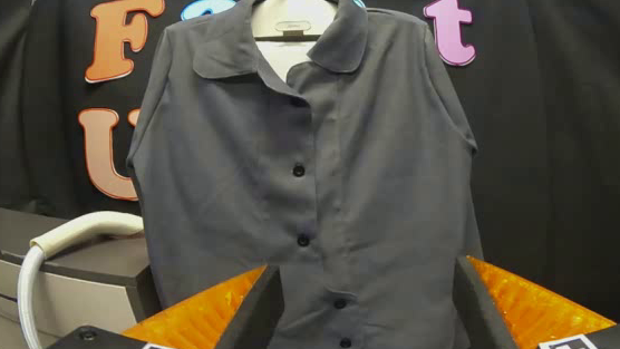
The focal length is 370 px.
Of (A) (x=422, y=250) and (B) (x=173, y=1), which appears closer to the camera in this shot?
(A) (x=422, y=250)

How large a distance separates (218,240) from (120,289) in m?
0.159

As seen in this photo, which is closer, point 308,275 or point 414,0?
point 308,275

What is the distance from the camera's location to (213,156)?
0.443 m

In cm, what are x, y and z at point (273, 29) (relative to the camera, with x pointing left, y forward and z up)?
(5.7, 47.4, 22.9)

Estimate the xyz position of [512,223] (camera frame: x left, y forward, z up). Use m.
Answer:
(-0.676, 1.105, -0.217)

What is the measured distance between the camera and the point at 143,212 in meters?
0.421

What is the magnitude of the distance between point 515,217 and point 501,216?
6.1cm

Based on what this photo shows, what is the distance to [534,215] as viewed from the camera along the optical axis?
1.109 metres

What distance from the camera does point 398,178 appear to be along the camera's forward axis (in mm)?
444

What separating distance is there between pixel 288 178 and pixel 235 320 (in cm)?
33.6

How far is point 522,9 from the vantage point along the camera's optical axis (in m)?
1.110

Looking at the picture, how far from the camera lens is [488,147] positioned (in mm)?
1105

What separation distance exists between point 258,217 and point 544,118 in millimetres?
1166

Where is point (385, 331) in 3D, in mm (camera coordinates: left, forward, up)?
(-89, 437, -242)

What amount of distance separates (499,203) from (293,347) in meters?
0.946

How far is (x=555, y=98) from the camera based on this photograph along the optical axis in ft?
3.525

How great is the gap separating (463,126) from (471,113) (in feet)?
2.536

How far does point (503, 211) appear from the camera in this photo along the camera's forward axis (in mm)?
1105

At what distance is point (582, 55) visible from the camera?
0.942 m
